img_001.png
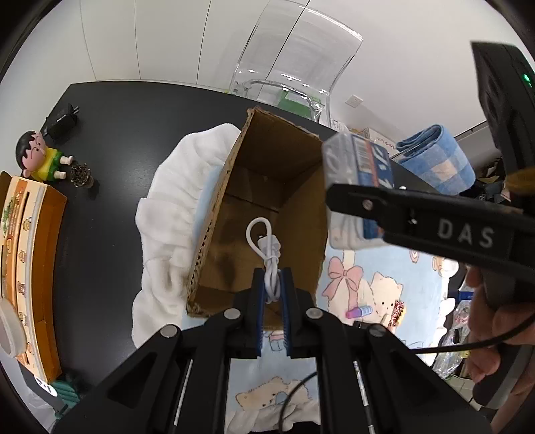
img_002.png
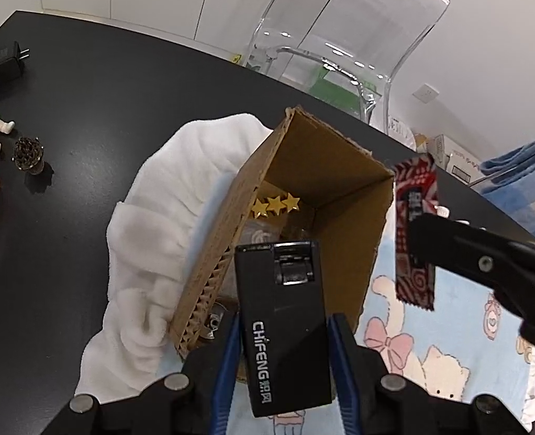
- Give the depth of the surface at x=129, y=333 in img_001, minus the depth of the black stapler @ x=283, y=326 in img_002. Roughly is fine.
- 4 in.
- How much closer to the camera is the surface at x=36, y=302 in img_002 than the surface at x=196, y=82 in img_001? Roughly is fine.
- 31 in.
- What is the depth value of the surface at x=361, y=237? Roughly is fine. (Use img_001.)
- 5 in.
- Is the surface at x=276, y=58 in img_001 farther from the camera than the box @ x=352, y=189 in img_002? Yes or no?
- Yes.
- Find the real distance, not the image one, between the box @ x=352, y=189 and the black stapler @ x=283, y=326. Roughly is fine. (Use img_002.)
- 9 in.
